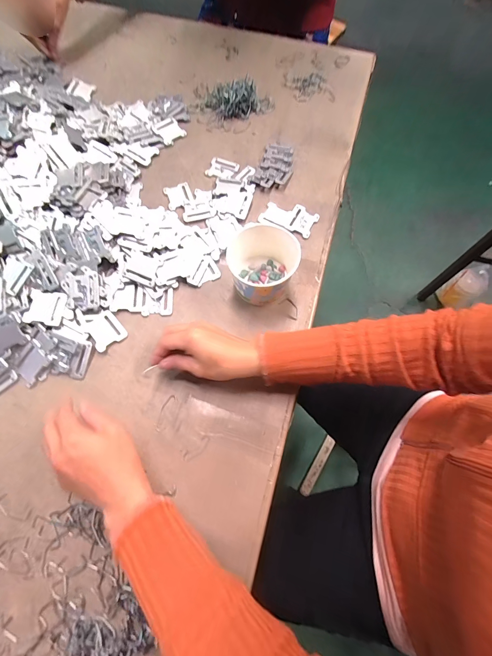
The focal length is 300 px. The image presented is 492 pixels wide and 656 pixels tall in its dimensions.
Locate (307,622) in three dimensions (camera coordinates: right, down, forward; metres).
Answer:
(0.081, 0.389, 0.402)

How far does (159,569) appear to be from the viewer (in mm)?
244

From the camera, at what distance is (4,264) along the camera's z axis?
1.397ft

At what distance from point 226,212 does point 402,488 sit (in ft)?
1.498

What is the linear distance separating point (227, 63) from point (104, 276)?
54.8 cm

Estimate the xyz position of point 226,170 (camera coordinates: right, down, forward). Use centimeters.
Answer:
(-3.4, -27.7, 53.5)

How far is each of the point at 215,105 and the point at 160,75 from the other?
15.6cm

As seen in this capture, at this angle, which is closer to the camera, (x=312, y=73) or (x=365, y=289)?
(x=312, y=73)

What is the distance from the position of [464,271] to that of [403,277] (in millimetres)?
309

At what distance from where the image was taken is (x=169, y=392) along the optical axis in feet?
1.305

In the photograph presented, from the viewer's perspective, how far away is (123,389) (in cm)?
40.0

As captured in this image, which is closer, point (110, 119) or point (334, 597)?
point (334, 597)

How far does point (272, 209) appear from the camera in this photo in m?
0.508

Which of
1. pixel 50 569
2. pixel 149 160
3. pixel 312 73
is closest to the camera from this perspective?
pixel 50 569

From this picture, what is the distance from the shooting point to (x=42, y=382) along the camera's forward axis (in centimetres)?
40.4

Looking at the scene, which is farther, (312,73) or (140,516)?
(312,73)

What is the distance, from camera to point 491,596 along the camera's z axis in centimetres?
18.6

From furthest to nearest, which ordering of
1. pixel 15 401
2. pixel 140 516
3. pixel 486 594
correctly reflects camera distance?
pixel 15 401, pixel 140 516, pixel 486 594

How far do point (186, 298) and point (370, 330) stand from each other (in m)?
0.255

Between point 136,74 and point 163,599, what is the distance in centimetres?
84.0

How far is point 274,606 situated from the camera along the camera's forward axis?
1.339 feet

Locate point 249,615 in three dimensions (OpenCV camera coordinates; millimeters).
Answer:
(2, 229, 242)

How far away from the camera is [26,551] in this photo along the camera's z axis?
1.101ft
